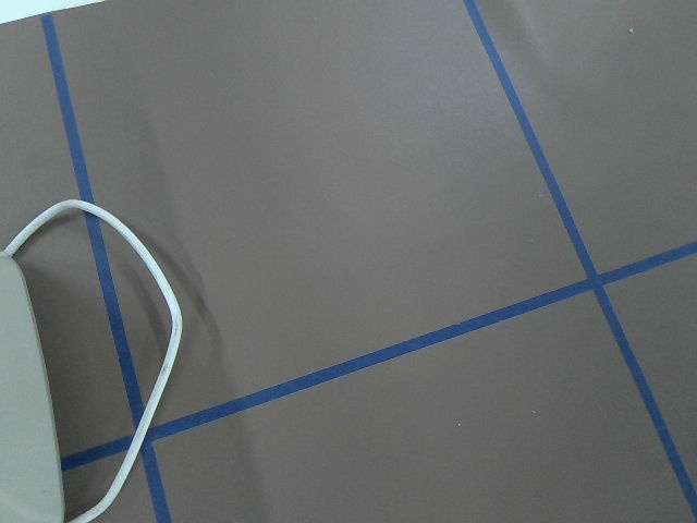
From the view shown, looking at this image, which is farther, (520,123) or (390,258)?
(520,123)

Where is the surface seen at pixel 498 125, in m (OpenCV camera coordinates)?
(0.142, -0.131, 0.479)

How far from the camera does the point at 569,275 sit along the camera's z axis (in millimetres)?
450

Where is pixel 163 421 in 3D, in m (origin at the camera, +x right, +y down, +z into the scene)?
(-0.145, 0.124, 0.397)

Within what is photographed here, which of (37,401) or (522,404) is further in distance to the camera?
(522,404)

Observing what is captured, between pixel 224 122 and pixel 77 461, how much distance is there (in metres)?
0.304

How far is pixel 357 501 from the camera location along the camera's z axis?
394 millimetres

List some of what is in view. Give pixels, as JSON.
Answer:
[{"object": "white cable", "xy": [175, 324]}]

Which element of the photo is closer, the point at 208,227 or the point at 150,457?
the point at 150,457

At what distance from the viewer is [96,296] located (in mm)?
415

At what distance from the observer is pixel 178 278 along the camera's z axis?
1.390 ft

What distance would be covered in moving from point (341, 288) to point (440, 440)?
5.83 inches

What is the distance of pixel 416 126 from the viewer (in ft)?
1.550

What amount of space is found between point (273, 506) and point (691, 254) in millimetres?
427

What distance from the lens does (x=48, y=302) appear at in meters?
0.411

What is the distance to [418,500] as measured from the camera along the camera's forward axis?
397 millimetres

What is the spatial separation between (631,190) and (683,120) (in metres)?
0.099

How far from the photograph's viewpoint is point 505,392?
1.382 ft
